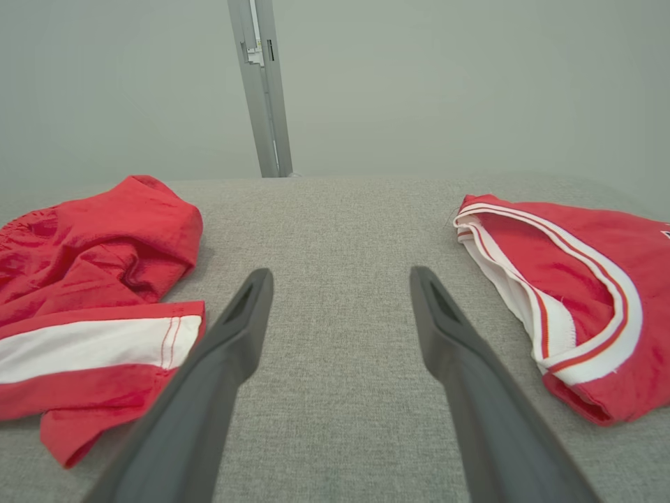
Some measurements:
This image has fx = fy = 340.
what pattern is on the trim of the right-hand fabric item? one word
Stripes

is the spot at 43,280 behind the spot at 546,93 depth-wise
No

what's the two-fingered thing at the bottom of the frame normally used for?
It's a gripper, used for grasping and picking up objects.

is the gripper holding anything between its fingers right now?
No, the space between the fingers is empty.

Find the distance between the jersey at 615,294 and the camera. Reply in plain English.
The camera is 203 mm from the jersey at 615,294.

Camera-to-spot at 253,86 range? Reply in plain English.
Maybe 627 mm.

